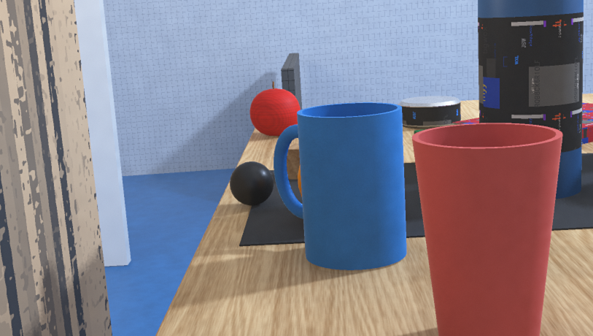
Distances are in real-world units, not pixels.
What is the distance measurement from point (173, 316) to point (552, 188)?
23.3 centimetres

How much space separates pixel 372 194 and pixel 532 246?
0.160 metres

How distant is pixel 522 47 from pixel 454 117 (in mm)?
430

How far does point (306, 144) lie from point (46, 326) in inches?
28.70

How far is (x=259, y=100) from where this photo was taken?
1.083m

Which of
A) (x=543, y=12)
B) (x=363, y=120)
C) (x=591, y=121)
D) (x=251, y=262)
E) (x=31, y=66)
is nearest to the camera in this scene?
(x=363, y=120)

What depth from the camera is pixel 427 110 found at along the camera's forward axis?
1.079 meters

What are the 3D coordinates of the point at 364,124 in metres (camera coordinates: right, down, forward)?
(0.044, -0.028, 0.520)

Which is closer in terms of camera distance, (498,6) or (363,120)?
(363,120)

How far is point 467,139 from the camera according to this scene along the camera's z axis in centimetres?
43.6

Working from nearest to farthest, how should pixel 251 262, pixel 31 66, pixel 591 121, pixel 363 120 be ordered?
1. pixel 363 120
2. pixel 251 262
3. pixel 591 121
4. pixel 31 66

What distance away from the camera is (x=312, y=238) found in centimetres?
55.3

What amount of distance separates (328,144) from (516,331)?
0.184m

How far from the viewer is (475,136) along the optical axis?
43.6 centimetres

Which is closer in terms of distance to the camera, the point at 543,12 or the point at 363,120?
the point at 363,120

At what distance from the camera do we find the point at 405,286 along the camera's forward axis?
508mm

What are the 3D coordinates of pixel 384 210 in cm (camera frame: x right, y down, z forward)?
(5.8, 2.8, 53.6)

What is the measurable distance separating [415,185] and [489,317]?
0.377m

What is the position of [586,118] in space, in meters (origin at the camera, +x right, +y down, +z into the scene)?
(0.353, -0.060, 0.981)

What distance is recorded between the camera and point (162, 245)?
9.623 feet

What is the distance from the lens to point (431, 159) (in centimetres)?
38.6

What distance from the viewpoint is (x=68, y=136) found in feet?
4.180
